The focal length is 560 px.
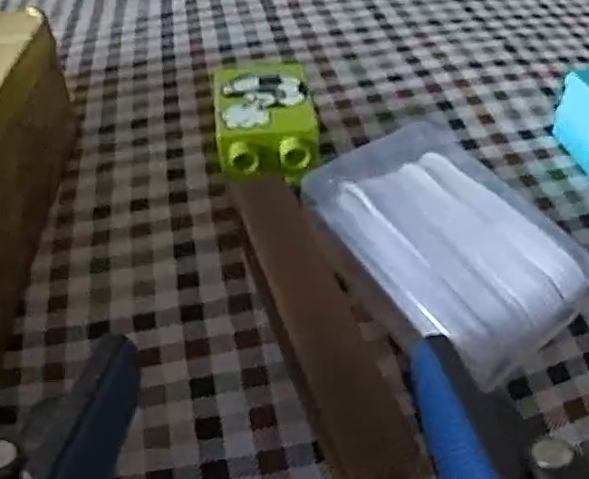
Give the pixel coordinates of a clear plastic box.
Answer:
(450, 252)

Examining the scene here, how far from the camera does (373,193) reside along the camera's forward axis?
0.511 feet

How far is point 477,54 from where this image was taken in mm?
242

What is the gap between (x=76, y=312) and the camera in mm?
156

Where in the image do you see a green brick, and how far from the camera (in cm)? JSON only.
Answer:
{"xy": [266, 121], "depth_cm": 16.4}

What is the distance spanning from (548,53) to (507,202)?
5.61 inches

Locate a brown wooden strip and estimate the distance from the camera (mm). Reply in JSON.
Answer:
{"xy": [328, 356], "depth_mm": 120}

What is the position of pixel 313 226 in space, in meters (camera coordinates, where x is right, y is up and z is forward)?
(0.005, 0.004, 0.151)

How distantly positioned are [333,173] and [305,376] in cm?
6.5

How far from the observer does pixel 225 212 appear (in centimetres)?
18.1

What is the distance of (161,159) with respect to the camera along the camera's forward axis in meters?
0.20

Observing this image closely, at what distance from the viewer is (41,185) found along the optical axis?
0.573ft

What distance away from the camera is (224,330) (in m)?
0.15

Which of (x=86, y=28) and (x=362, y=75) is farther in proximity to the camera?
(x=86, y=28)

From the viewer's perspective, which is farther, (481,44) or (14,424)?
(481,44)

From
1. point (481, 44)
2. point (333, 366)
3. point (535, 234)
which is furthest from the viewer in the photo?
point (481, 44)

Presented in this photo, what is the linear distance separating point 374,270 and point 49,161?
0.12 metres

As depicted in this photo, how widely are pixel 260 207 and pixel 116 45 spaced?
0.528 ft

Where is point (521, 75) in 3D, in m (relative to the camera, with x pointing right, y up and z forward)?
(0.105, 0.074, 0.232)

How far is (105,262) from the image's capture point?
0.17 metres
